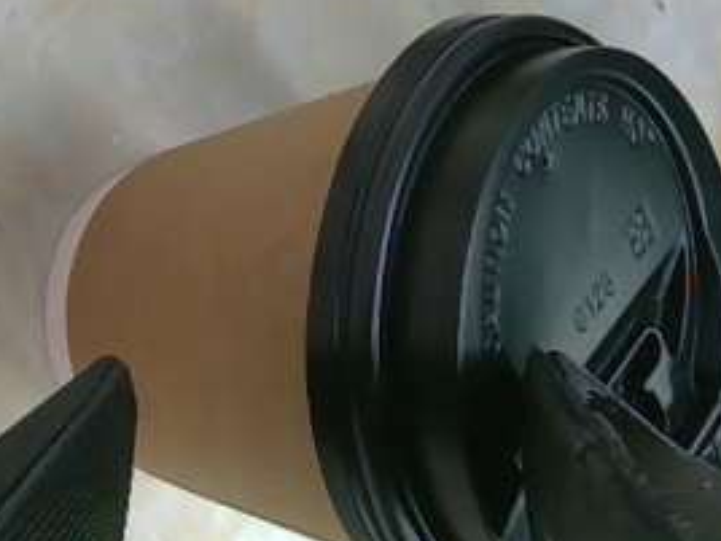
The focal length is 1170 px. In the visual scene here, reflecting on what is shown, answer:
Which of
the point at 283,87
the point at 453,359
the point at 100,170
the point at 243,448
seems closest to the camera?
the point at 453,359

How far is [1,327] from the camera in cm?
20.7

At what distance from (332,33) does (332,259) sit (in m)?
0.134

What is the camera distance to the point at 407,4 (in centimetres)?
28.5

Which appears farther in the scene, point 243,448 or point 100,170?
point 100,170

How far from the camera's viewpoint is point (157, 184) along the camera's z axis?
19.9 cm

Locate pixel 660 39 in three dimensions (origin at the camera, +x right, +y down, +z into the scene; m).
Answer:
(0.095, -0.074, 0.371)

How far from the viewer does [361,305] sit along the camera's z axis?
0.141 meters

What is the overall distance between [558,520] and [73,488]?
5.0 cm

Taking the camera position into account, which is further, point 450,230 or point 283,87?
point 283,87

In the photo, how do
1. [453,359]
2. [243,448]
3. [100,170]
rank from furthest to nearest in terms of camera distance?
[100,170] → [243,448] → [453,359]

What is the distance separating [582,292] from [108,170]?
0.343 feet

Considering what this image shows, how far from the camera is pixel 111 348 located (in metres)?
0.192

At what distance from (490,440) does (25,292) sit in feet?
0.341

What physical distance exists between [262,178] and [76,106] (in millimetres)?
65

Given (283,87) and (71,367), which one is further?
(283,87)

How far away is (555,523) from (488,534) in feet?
0.063

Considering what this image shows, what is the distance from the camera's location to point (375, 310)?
0.140 metres

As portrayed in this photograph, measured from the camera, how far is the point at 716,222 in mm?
182

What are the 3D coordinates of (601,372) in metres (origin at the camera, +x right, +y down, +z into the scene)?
(0.033, 0.014, 0.162)

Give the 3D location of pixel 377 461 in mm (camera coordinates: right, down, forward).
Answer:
(2, 23, 139)

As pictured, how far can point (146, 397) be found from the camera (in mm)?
183

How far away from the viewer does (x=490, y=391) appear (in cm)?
14.3
